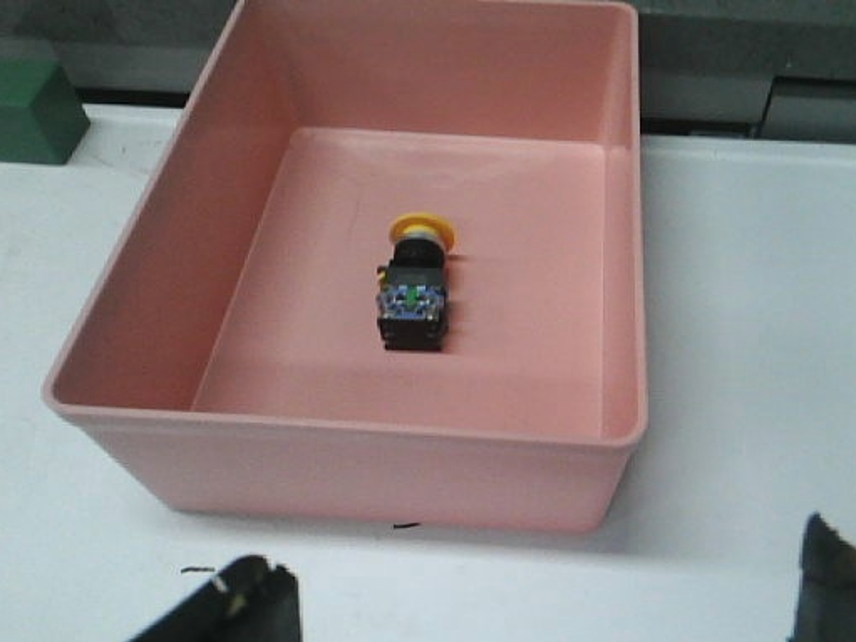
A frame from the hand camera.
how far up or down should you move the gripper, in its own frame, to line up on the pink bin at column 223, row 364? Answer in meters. Go 0.080 meters down.
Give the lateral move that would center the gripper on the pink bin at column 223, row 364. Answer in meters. Just about 0.173 meters left.
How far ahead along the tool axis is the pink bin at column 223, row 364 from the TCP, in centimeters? Approx. 33.3 centimeters.
